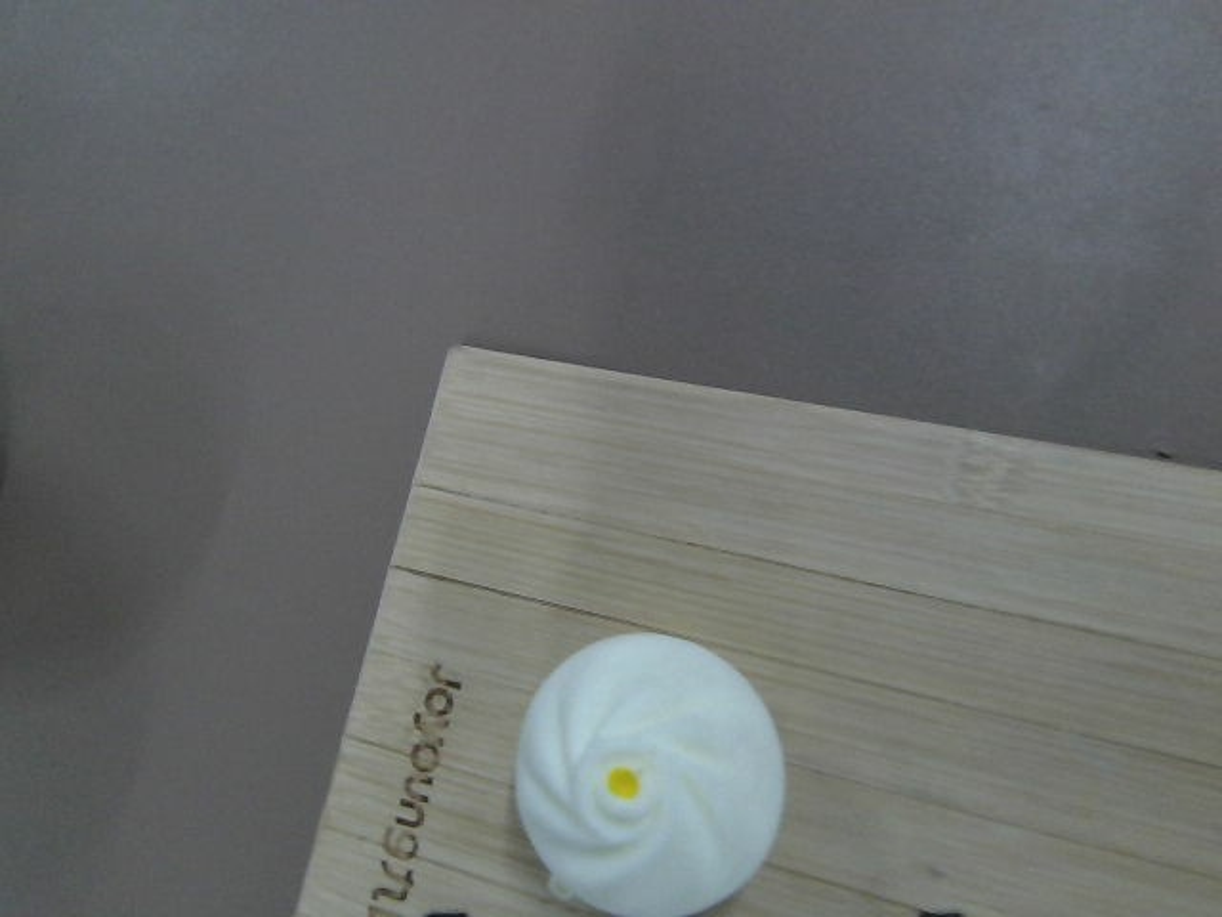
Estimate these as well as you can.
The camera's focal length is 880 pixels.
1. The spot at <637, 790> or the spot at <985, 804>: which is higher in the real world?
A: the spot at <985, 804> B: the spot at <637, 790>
B
